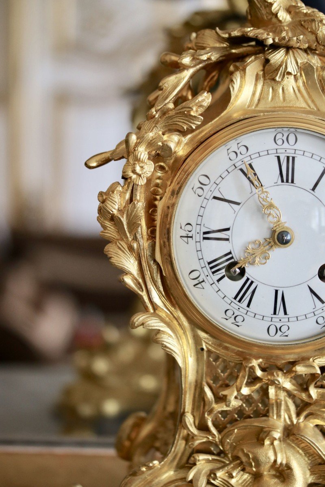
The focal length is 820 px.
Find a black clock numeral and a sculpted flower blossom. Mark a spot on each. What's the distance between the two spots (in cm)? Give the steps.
Black clock numeral: pixel (220, 264), depth ≈ 44.3 cm
Sculpted flower blossom: pixel (138, 167), depth ≈ 44.3 cm
Gap across the image ≈ 6.9 cm
Depth gap = 44.3 − 44.3 = 0.0 cm
Total distance = √(gap across the image² + depth gap²) = √(6.9² + 0.0²) = 6.9 cm
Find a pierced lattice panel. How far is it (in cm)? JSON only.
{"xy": [227, 378], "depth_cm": 47.3}
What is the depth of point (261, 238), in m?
0.441
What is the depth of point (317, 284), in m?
0.444
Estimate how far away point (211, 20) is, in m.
0.637
